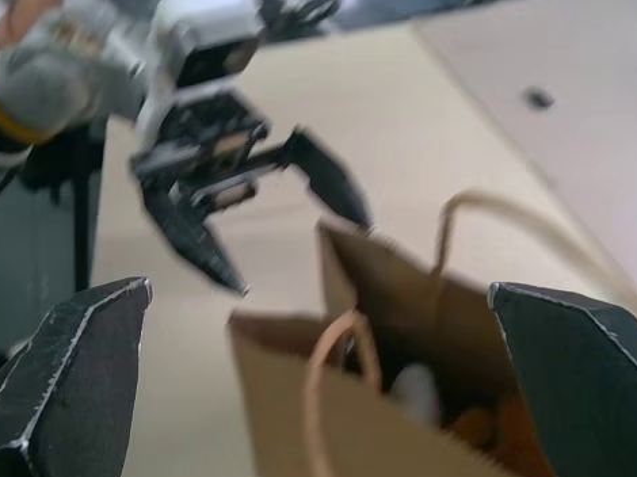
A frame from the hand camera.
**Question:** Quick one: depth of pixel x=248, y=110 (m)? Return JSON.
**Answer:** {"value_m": 0.272}

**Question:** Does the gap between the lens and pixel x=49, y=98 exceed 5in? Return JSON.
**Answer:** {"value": true}

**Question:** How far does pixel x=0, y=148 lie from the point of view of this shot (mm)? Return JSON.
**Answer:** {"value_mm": 320}

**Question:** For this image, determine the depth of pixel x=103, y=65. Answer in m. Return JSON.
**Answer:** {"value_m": 0.291}

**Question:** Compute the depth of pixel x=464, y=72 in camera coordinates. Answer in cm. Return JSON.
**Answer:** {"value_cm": 57.9}

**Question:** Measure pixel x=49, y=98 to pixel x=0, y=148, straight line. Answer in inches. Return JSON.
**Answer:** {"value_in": 2.2}

